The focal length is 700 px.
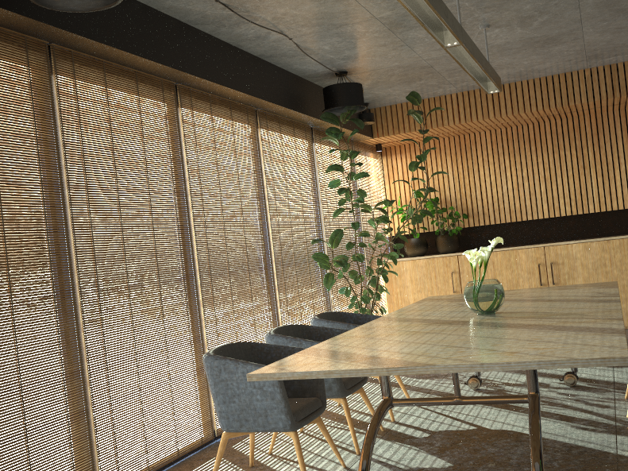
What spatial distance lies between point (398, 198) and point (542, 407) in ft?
19.1

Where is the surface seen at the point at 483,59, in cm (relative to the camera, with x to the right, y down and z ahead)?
(144, -149, 597)

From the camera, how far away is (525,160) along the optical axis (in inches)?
415

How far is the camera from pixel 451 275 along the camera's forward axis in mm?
10256

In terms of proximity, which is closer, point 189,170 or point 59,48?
point 59,48

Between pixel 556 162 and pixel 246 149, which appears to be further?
pixel 556 162

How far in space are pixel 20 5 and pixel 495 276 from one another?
758cm

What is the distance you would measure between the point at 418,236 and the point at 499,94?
2.47m

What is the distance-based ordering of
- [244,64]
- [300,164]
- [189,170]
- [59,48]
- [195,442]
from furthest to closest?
[300,164]
[244,64]
[189,170]
[195,442]
[59,48]

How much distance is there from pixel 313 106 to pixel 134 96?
3.09 meters

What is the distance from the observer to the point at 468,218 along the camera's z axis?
1088 cm

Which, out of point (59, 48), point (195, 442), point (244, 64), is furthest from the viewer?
point (244, 64)

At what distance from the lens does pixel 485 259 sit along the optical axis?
5.00 metres

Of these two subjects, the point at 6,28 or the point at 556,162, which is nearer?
the point at 6,28

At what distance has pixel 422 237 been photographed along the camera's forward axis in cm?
1133

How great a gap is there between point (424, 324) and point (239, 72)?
314 cm

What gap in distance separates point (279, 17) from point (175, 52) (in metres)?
0.93

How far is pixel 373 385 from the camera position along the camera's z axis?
7.60 metres

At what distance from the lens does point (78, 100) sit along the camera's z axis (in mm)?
4913

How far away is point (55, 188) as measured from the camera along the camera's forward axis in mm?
4613

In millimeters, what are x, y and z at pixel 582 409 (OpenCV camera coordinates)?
(2180, 1413, 5616)

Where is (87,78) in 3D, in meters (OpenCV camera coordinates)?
(-1.59, -1.10, 5.03)

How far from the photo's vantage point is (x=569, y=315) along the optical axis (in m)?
4.41
